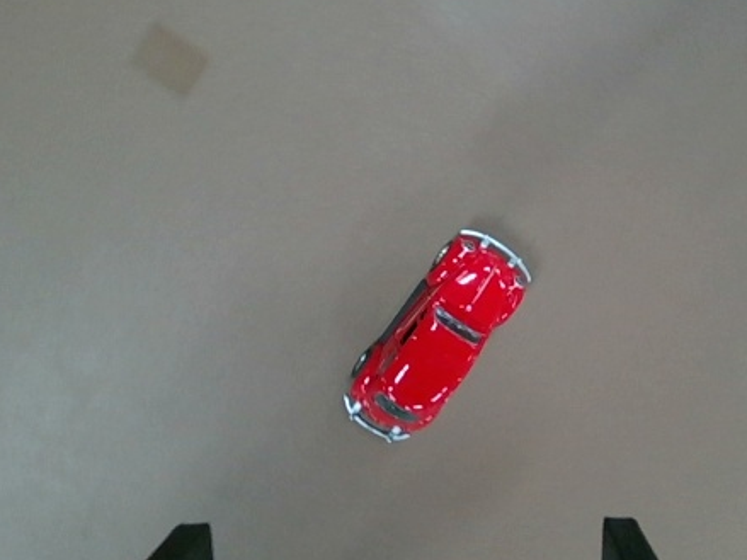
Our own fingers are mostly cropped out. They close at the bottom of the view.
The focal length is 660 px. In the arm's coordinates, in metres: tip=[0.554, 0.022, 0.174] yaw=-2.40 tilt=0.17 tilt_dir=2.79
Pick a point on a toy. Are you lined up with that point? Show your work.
Toy: at (407, 375)
Going straight down, the gripper lands at: (405, 339)
Error right in the image ≈ 0.000 m
Error up in the image ≈ -0.018 m
Image right, in the arm's axes = (cos(yaw), sin(yaw)) = (cos(-2.40), sin(-2.40)) = (-0.737, -0.675)
Image up, in the arm's axes = (-sin(yaw), cos(yaw)) = (0.675, -0.737)
Move = error right × image right + error up × image up = 0.000 × (-0.737, -0.675) + (-0.018) × (0.675, -0.737) = (-0.012, 0.013) m
Goal = tip + move = (0.554, 0.022) + (-0.012, 0.013) = (0.542, 0.035) m
Length of the move = √((-0.012)² + 0.013²) = 0.018 m
Lined up (within 0.02 m)? 0.018 < 0.02, so yes
